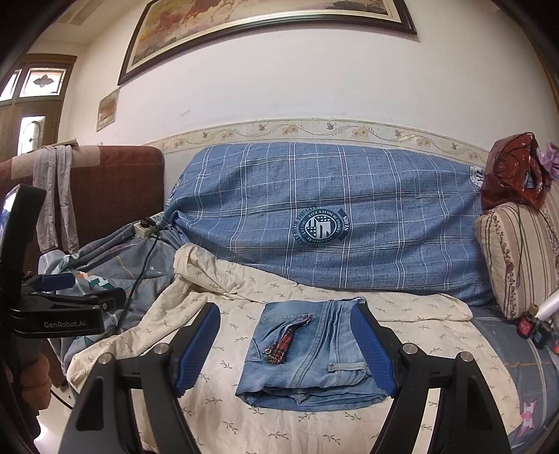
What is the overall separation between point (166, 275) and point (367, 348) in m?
0.53

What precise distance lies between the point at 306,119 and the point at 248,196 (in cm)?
46.5

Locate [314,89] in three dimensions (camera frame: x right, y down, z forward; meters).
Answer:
(0.136, -0.691, 0.754)

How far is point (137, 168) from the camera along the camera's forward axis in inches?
32.12

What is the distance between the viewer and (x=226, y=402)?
0.25 meters

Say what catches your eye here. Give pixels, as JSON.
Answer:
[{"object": "red bag", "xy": [514, 175]}, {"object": "striped cushion", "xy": [517, 258]}]

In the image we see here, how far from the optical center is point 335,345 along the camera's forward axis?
0.30 m

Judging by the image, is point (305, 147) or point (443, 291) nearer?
point (443, 291)

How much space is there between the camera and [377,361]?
7.5 cm

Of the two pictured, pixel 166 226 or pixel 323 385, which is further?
pixel 166 226

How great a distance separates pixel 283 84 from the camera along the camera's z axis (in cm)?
77.2

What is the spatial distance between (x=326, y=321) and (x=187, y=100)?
1.22 metres

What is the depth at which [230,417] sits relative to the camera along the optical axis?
0.23 metres

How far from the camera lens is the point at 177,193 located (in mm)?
672

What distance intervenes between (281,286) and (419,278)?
0.38 m

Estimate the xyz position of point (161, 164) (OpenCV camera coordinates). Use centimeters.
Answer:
(-67.0, -45.3, 98.7)

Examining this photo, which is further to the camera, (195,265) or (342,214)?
(342,214)

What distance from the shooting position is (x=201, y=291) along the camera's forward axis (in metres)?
0.55
